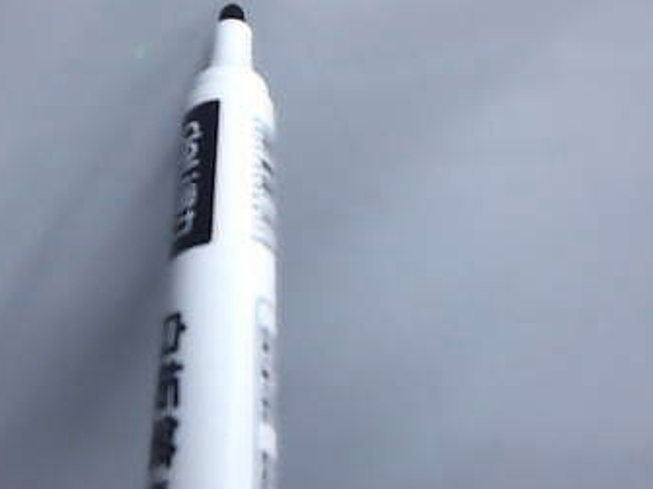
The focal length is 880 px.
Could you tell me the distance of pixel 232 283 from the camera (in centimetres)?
11.7

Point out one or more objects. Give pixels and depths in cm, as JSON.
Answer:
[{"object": "white marker pen", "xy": [219, 349], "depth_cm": 11.0}]

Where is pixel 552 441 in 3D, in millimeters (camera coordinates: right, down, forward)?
(52, 45, 208)

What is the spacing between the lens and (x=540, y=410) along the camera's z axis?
206mm

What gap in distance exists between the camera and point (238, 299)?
0.381 ft

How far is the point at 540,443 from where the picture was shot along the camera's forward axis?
0.686 feet

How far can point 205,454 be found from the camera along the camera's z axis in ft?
0.332

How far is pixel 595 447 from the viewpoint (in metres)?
0.206

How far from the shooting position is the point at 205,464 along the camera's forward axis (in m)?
0.100

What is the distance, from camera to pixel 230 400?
0.106 meters
